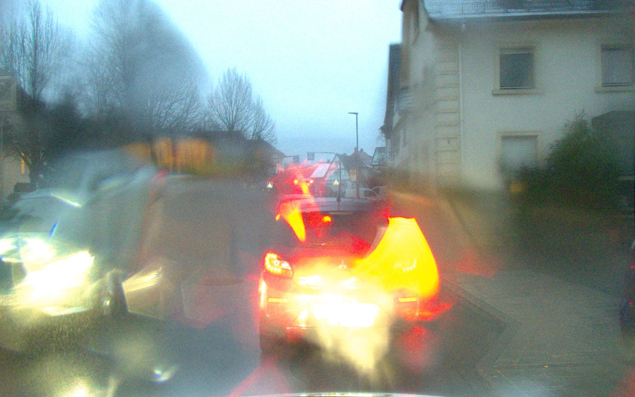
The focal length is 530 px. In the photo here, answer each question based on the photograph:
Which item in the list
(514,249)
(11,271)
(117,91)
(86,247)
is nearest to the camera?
(11,271)

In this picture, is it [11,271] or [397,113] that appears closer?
[11,271]

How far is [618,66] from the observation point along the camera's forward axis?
16.7 metres

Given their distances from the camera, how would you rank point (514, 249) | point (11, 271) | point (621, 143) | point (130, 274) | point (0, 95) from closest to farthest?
point (11, 271) → point (130, 274) → point (0, 95) → point (514, 249) → point (621, 143)

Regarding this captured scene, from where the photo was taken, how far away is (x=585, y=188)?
14.4 m

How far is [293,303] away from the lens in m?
4.80

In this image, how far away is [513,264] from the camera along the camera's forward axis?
35.4 ft

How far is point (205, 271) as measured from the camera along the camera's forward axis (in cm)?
1058

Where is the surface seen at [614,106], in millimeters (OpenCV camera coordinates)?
(8971, -2591, 16405)

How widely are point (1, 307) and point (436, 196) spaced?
13.7 metres

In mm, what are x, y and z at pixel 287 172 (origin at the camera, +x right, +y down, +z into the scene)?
(-4807, -2931, 72466)

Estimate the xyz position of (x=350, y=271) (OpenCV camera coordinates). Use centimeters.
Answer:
(25, 66, 486)

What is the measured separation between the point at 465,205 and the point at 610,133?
4.93m

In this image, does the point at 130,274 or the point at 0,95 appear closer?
the point at 130,274

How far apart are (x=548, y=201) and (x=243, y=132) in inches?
1424

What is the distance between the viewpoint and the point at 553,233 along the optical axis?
14555mm

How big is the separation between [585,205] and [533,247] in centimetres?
177

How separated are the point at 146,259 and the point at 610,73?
15211 mm

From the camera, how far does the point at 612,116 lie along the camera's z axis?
1560 cm

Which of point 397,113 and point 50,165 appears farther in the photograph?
point 50,165

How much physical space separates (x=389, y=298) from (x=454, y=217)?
33.6 ft

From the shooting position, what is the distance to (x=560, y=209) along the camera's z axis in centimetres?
1474

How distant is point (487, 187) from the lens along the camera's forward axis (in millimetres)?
16581
